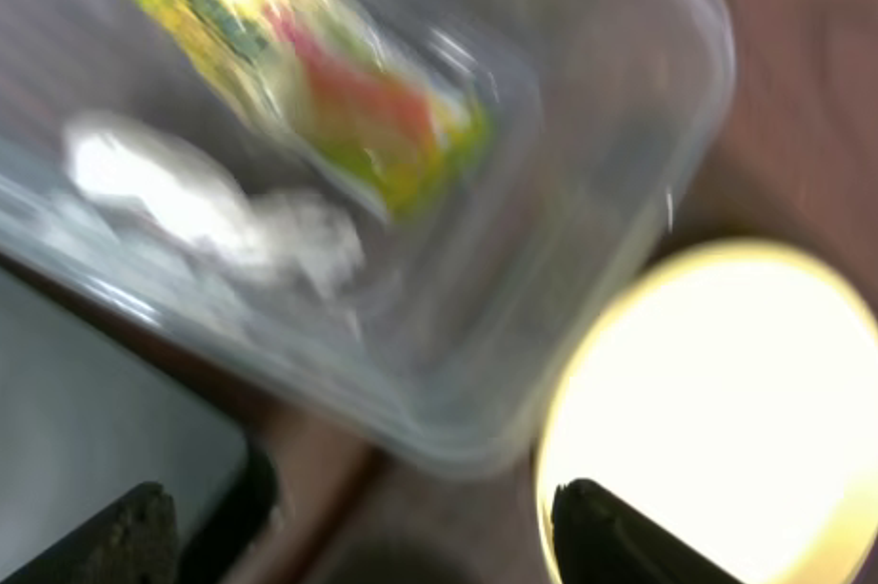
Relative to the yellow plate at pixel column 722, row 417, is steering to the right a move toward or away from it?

toward

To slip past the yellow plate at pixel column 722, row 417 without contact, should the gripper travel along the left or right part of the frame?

left

